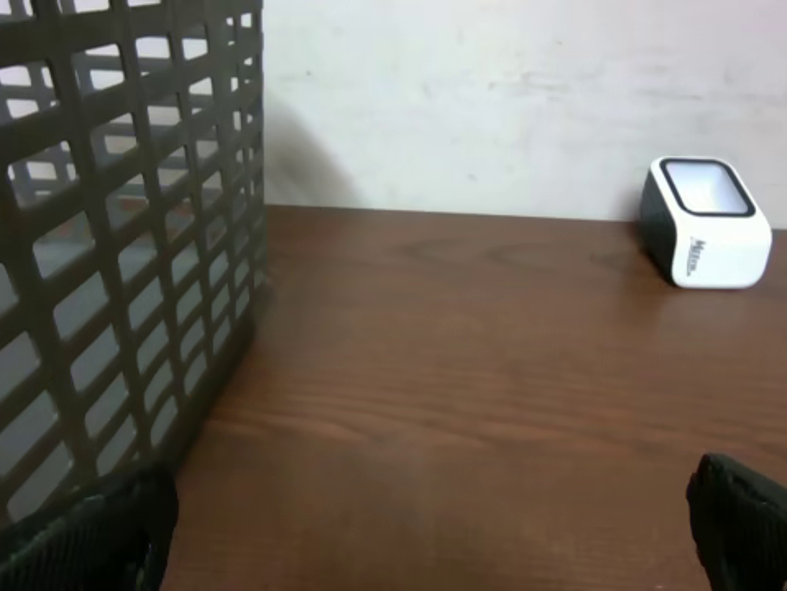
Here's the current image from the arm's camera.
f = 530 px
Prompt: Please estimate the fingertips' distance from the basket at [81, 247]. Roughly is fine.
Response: 15 cm from the fingertips.

